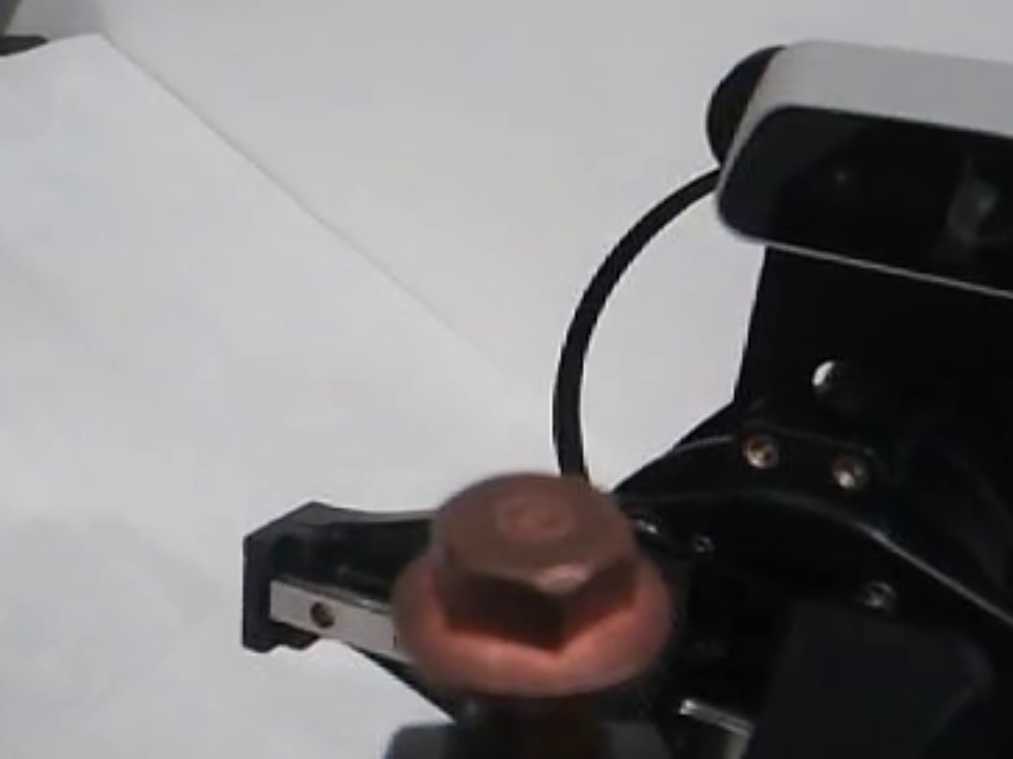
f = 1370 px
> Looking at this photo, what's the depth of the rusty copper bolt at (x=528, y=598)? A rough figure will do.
about 9 cm
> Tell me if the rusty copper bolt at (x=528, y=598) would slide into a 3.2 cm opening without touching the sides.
yep
